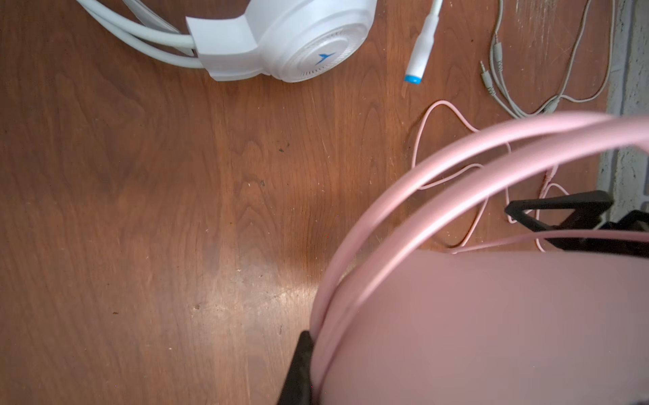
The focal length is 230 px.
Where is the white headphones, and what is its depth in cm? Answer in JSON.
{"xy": [289, 39], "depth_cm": 13.8}
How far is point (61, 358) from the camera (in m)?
0.167
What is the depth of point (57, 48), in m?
0.150
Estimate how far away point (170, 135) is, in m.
0.180
